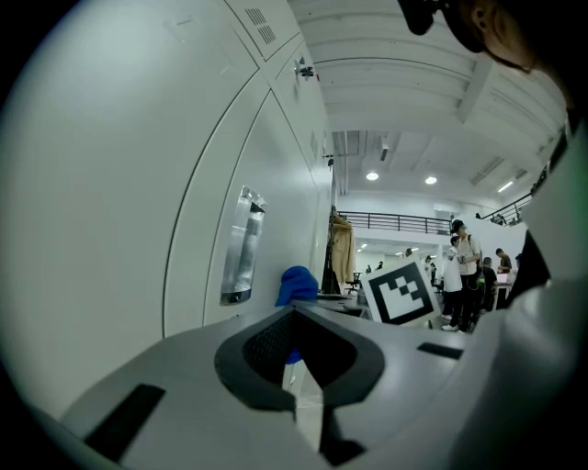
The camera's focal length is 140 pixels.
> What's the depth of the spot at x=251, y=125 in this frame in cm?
11.4 cm
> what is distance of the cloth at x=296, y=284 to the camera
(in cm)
19.3 cm
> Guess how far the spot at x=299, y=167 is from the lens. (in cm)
24.9 cm
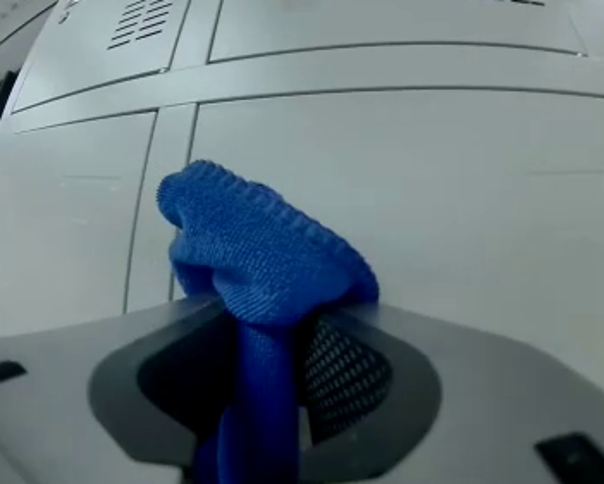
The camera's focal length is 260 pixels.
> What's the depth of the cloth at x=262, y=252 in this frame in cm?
8.5 cm
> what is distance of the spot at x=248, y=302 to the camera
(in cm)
8.7 cm
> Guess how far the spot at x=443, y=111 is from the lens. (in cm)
11.3 cm
